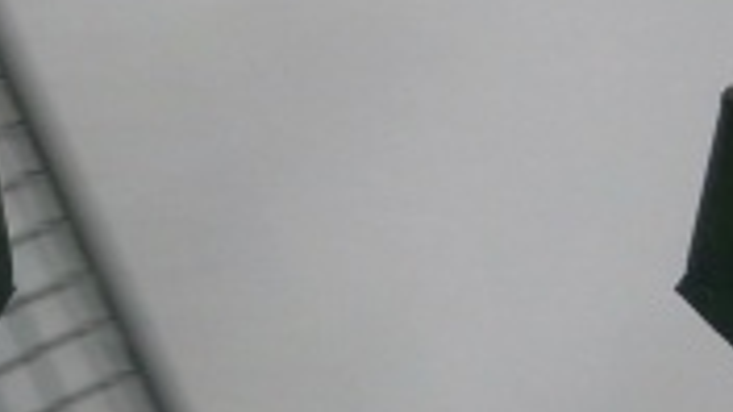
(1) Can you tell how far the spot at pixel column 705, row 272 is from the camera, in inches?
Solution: 4.1 inches
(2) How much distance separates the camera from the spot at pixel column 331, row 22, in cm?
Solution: 23.6 centimeters
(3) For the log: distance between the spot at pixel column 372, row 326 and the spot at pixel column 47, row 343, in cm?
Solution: 7.5 centimeters
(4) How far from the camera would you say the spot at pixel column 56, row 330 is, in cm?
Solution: 19.9 centimeters
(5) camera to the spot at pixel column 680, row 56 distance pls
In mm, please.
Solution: 258 millimeters
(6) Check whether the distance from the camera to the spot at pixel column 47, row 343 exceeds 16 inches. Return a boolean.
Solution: false
